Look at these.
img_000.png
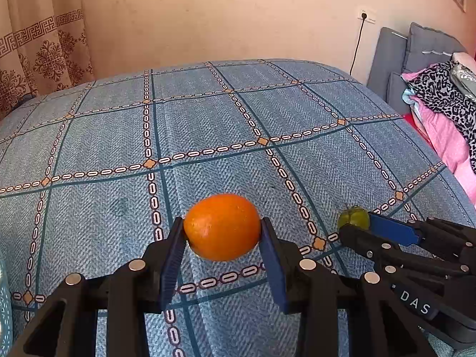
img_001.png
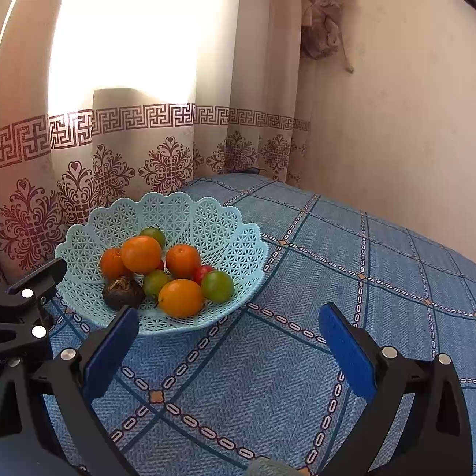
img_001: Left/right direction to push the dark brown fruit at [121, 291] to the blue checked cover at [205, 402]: right.
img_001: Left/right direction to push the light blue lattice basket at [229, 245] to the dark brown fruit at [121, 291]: left.
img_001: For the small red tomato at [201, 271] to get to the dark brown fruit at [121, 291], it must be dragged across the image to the left.
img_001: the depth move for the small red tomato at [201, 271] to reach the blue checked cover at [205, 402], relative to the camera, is closer
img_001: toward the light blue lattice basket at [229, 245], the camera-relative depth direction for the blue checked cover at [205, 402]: farther
